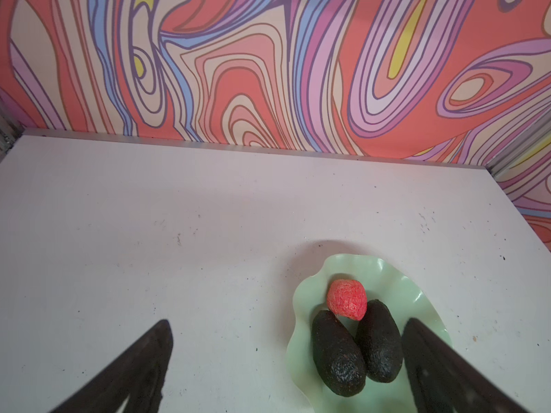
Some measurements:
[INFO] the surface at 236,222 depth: 0.424 m
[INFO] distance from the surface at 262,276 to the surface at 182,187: 0.221 m
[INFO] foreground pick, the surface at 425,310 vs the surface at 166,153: the surface at 425,310
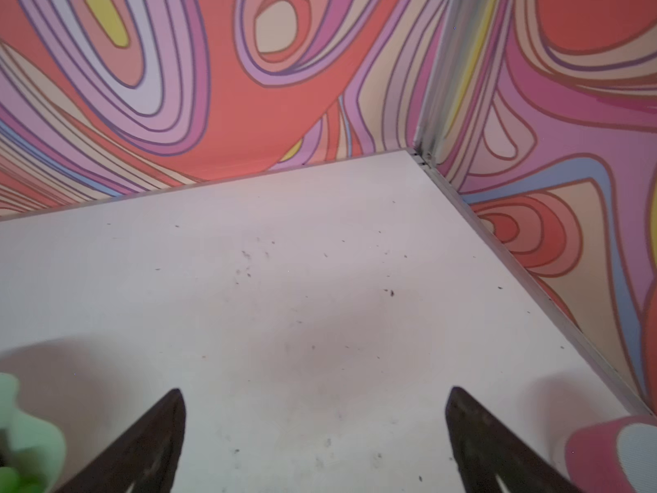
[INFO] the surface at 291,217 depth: 0.392 m
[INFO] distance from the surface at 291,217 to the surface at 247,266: 0.096 m
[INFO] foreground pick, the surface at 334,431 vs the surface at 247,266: the surface at 334,431
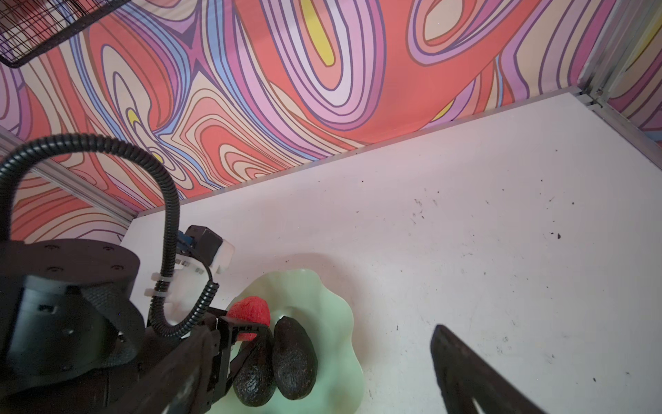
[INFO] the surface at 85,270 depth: 0.136 m
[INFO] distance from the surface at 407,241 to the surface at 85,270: 0.375 m
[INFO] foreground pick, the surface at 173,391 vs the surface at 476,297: the surface at 173,391
